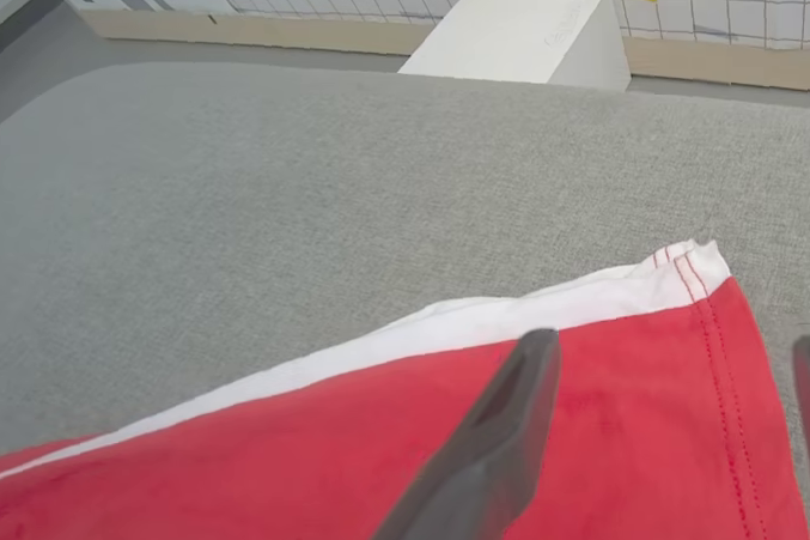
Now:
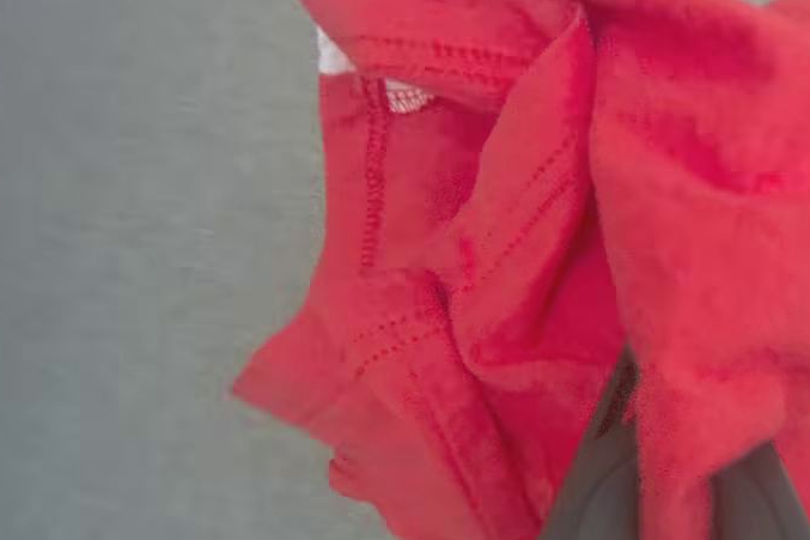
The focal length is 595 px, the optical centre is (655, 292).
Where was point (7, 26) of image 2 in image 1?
[138, 405]
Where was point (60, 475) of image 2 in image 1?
out of view
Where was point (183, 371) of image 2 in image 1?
out of view
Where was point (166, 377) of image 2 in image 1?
out of view
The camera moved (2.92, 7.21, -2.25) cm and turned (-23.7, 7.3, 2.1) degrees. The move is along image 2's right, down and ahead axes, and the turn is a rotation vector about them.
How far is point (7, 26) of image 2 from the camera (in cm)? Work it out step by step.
Match in image 1: (138, 405)
Lens distortion: too large to triangulate
Estimated depth ≈ 23.3 cm
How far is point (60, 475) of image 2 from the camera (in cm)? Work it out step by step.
Match in image 1: out of view, so can't triangulate
Estimated depth ≈ 21.3 cm
